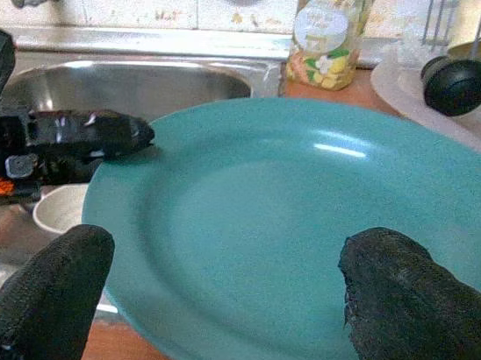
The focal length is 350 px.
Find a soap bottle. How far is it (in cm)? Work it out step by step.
Position in the image: (328, 26)
Edge pixels: (293, 33), (359, 46)
Span in pixels = sqrt((359 - 293)^2 + (46 - 33)^2) = 67 px
Actual span ≈ 7.5 cm
Depth = focal length * actual span / span in pixels = 350 * 7.5 / 67 = 39.2 cm
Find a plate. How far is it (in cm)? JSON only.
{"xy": [231, 218], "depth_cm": 20.8}
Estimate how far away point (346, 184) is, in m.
0.234
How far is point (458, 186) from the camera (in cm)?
20.3
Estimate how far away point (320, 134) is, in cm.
26.2
